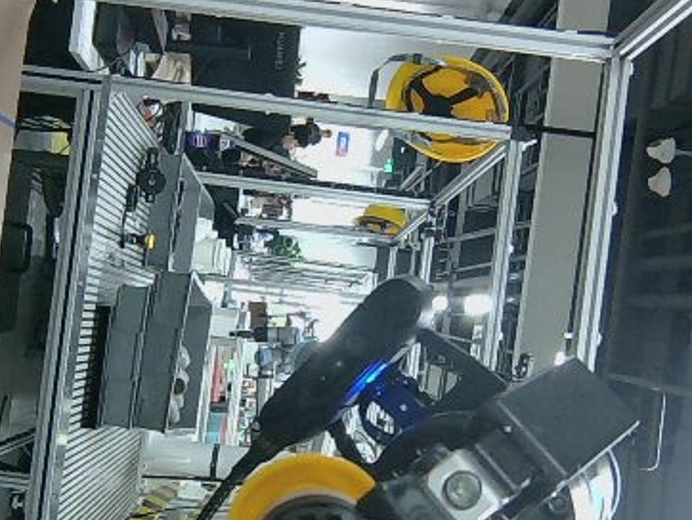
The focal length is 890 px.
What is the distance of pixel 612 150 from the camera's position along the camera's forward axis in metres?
1.489

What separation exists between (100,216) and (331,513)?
188.0 cm

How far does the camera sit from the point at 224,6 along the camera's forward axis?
1.366m

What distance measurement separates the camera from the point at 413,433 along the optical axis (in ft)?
1.087

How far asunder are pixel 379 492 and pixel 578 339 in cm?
129.2

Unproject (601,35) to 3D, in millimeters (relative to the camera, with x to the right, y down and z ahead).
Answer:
(394, -346, 1440)

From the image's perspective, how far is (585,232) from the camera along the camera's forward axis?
1.520 metres

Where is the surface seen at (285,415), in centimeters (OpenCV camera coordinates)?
(-2.4, 6.4, 35.7)

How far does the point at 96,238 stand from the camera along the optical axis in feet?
6.731

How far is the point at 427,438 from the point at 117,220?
2.037 m

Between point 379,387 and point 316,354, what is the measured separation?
0.104ft

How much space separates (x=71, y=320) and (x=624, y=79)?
121.9 centimetres

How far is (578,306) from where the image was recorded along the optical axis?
1.563 meters

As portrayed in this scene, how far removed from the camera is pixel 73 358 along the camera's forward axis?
76.78 inches

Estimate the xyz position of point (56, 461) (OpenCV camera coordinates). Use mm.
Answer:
(-640, 445, 1897)

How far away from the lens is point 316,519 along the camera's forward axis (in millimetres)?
292

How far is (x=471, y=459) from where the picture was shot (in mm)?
287
